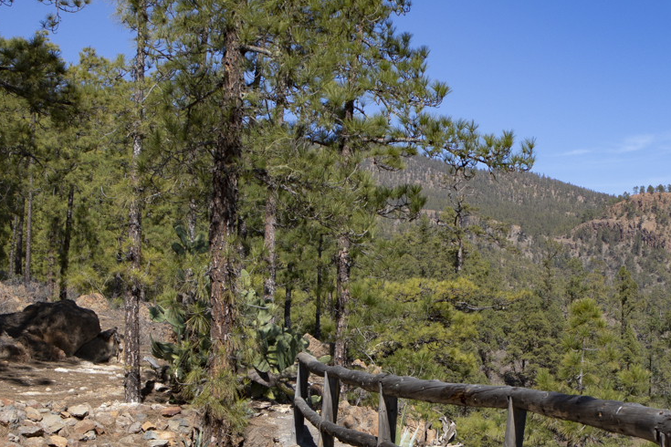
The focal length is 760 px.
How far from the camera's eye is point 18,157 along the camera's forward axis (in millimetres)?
14394

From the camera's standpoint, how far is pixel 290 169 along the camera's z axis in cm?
883

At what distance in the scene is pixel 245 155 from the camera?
914cm

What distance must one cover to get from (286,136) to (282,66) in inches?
29.3

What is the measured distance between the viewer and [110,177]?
19712mm

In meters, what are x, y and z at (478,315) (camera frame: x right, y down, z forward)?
(4.64, 2.96, 24.03)

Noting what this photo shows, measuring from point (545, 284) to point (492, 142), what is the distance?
200 ft

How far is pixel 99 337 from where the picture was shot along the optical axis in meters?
17.2

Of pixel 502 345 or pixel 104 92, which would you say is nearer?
pixel 104 92

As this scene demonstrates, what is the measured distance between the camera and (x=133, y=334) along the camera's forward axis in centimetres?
1162

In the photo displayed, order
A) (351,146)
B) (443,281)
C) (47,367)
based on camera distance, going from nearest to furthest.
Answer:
(351,146)
(47,367)
(443,281)

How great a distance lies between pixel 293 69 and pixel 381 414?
437 centimetres

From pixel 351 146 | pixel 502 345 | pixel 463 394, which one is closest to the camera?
pixel 463 394

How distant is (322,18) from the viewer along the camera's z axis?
384 inches

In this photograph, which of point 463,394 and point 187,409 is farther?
point 187,409

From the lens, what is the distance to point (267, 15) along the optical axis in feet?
28.6

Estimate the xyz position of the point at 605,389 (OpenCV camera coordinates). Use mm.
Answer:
(11919, 7316, 31701)

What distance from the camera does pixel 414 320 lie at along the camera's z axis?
16.8 m

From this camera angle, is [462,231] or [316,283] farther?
[462,231]

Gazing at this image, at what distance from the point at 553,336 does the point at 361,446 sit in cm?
5426

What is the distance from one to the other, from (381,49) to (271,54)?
370 centimetres

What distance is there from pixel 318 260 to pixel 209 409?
13.5 meters

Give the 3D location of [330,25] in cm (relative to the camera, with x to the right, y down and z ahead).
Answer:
(-2, -234, 951)
